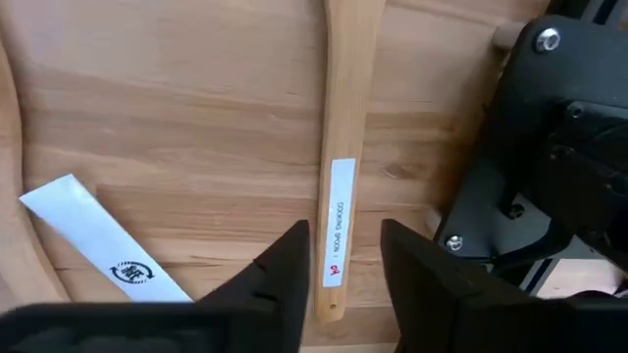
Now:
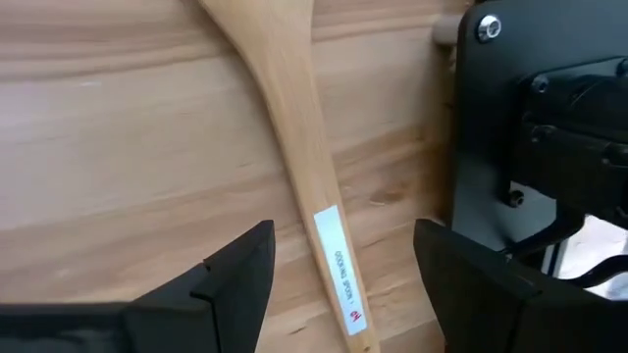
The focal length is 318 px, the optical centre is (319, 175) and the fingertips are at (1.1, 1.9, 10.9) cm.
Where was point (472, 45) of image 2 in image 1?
[526, 53]
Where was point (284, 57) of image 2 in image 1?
[358, 6]
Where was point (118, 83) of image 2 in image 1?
out of view
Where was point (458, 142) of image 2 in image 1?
[482, 144]
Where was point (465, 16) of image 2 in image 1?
[529, 24]
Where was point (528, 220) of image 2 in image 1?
[519, 234]
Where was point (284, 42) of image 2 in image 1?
out of view
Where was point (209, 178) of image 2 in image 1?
[257, 94]
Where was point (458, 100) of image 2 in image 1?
[495, 104]
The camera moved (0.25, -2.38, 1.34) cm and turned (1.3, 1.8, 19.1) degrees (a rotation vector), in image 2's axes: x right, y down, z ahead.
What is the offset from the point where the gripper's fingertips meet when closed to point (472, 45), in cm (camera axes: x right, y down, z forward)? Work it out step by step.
In image 1: (526, 53)
Lens distortion: small
Without the rotation = (526, 53) rotated by (-1.3, -1.8, -19.1) degrees = (462, 6)
Disparity in y = 6 - 45 = -39 px
Pixels from centre = 6 - 175 = -169 px
Depth = (focal length * move down - pixels from centre * move ahead) / disparity = (318 * (-2.38) - (-169) * 1.34) / (-39) = (-756.84 - (-226.46)) / (-39) = -530.38 / (-39) = 13.6 cm
Right of the camera = (x - centre x) * depth / focal length = (472 - 319) * 13.6 / 318 = 6.5 cm
Down from the camera = (y - centre y) * depth / focal length = (45 - 175) * 13.6 / 318 = -5.6 cm
From the fingertips = (right, down, depth) - fingertips = (6.5, -5.6, 13.6) - (1.1, 1.9, 10.9) = (5.4, -7.5, 2.7) cm
Between the fingers? no
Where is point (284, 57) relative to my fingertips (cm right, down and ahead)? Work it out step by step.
In image 1: (358, 6)
Lens distortion: small
Without the rotation = (358, 6) rotated by (-1.3, -1.8, -19.1) degrees = (292, 13)
Disparity in y = 13 - 57 = -44 px
Pixels from centre = 13 - 175 = -162 px
Depth = (focal length * move down - pixels from centre * move ahead) / disparity = (318 * (-2.38) - (-162) * 1.34) / (-44) = (-756.84 - (-217.08)) / (-44) = -539.76 / (-44) = 12.3 cm
Right of the camera = (x - centre x) * depth / focal length = (284 - 319) * 12.3 / 318 = -1.4 cm
Down from the camera = (y - centre y) * depth / focal length = (57 - 175) * 12.3 / 318 = -4.6 cm
From the fingertips = (right, down, depth) - fingertips = (-1.4, -4.6, 12.3) - (1.1, 1.9, 10.9) = (-2.5, -6.5, 1.4) cm
Between the fingers? no
